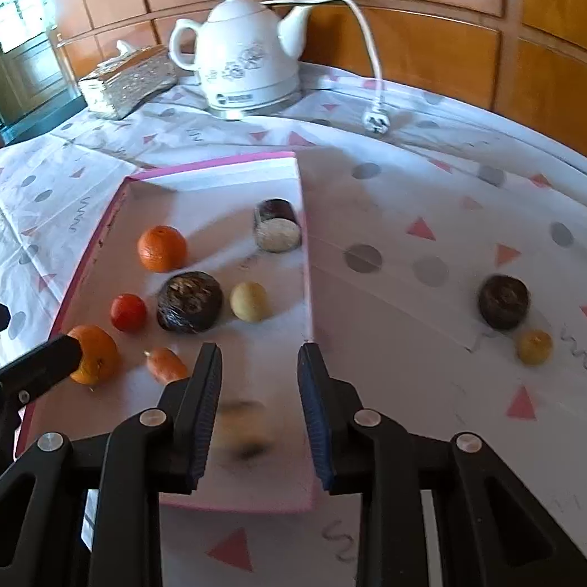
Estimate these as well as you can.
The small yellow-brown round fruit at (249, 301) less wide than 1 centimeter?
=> nope
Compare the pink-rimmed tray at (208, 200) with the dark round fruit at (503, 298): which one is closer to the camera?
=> the dark round fruit
